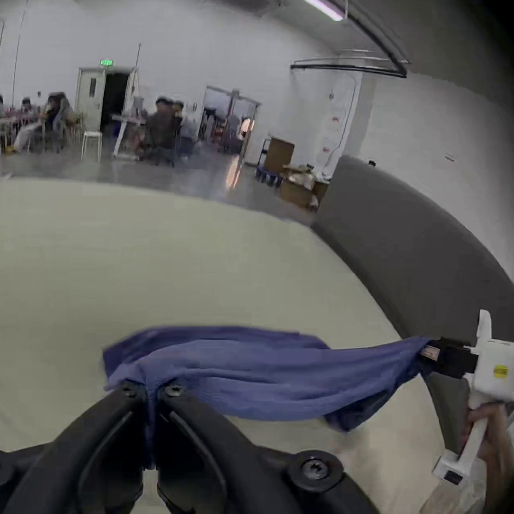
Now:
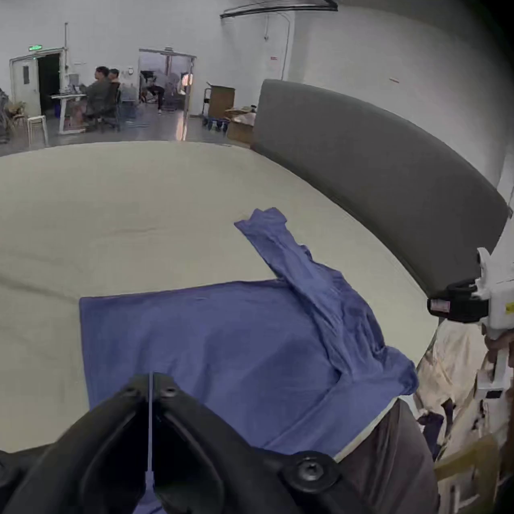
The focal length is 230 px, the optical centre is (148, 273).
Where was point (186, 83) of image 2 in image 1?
[246, 128]
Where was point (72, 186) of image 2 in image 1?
[107, 260]
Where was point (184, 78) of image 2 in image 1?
[244, 123]
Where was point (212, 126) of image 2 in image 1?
[265, 180]
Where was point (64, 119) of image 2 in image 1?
[120, 141]
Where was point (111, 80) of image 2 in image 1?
[175, 113]
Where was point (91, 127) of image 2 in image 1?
[145, 156]
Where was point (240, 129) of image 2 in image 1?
[293, 189]
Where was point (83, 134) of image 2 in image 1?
[136, 162]
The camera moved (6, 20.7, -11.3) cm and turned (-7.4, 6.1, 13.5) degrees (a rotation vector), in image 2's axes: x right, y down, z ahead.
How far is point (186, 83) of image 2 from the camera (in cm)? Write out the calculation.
Same point in image 1: (246, 128)
Lens distortion: too large to triangulate
Depth by eye: about 535.7 cm
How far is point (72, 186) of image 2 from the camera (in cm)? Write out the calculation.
Same point in image 1: (107, 260)
Lens distortion: too large to triangulate
Depth by eye: about 67.8 cm
